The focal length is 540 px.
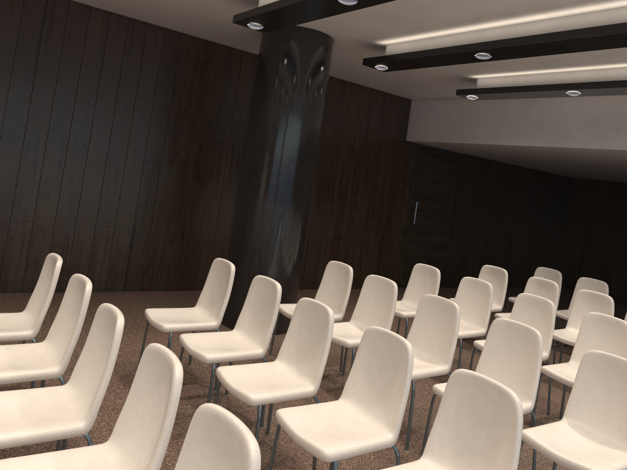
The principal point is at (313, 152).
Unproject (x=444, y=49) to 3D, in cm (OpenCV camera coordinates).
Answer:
(120, -94, 492)

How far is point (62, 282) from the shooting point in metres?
5.87

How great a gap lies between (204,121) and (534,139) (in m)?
4.31

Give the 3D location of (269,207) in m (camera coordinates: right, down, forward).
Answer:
(-0.44, 0.56, 5.43)

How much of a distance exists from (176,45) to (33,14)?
61.3 inches

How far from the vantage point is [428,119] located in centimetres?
862

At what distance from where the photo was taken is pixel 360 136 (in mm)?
8340

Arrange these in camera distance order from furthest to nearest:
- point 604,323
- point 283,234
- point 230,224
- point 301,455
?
point 230,224, point 283,234, point 604,323, point 301,455

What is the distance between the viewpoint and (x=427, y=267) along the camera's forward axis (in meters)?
5.64

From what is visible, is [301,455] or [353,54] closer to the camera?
[301,455]

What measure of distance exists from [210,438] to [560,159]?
26.0ft

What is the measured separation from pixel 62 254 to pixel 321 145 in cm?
372

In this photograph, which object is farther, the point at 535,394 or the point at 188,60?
the point at 188,60

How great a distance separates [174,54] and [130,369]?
3748 mm

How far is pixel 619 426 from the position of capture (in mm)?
2875

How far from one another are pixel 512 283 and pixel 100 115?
8728 mm

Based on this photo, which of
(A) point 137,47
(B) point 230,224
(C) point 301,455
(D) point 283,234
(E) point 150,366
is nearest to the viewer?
(E) point 150,366

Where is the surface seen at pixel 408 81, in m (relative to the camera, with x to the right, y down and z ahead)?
(1.33, -0.99, 7.52)

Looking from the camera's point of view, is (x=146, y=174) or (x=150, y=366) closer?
(x=150, y=366)

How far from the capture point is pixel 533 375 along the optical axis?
3.29 metres

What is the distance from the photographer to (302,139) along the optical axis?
18.1ft

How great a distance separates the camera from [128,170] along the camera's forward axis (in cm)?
623

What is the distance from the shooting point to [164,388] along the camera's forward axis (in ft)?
6.66
